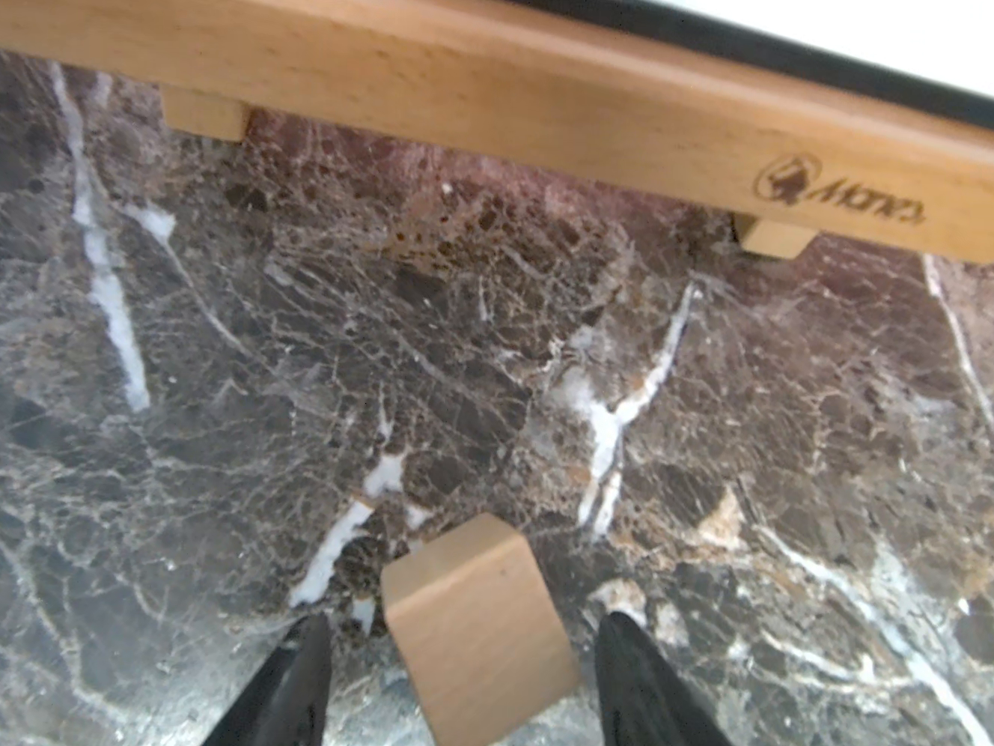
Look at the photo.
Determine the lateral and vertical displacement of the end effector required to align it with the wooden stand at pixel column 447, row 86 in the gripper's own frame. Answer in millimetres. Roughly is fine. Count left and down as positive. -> (+1, -87)
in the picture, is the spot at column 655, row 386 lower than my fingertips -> no
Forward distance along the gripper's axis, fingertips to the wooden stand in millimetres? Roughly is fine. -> 27
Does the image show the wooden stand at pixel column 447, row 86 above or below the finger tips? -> above
